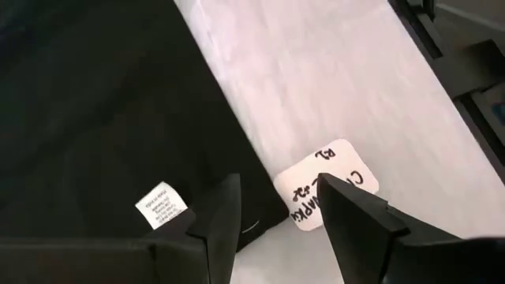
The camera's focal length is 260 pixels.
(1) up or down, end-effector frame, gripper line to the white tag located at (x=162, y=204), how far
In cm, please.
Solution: 3.5 centimeters down
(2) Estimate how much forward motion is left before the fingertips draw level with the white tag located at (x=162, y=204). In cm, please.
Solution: About 4.0 centimeters
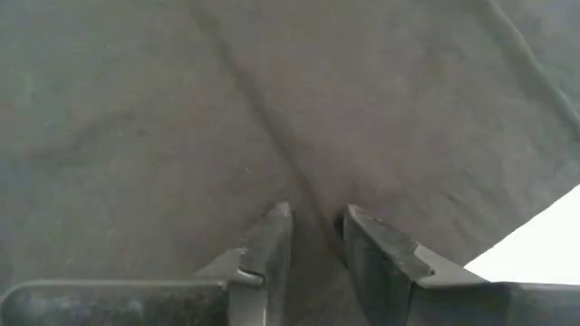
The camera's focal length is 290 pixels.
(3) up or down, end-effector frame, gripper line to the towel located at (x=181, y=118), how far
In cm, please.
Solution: 3.2 centimeters up
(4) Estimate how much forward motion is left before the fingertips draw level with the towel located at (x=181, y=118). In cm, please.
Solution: About 1.9 centimeters
